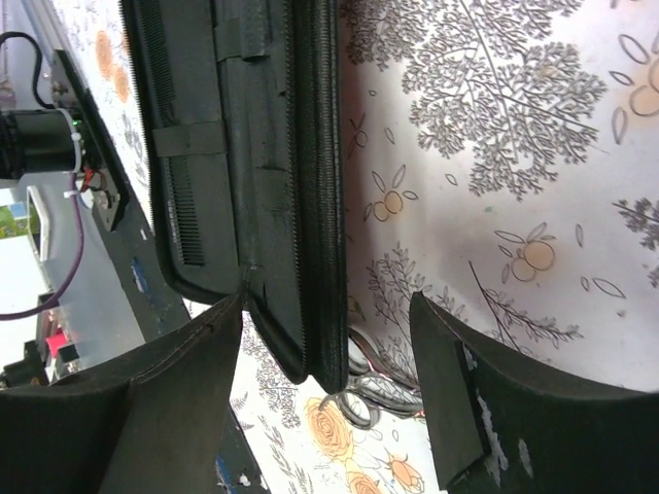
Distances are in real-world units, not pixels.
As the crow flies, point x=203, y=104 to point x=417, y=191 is 15 cm.
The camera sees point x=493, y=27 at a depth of 13 cm.
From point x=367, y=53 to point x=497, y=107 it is 6 cm.
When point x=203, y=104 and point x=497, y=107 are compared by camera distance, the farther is point x=203, y=104.
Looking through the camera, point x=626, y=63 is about 11 cm away.
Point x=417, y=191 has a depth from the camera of 16 cm.
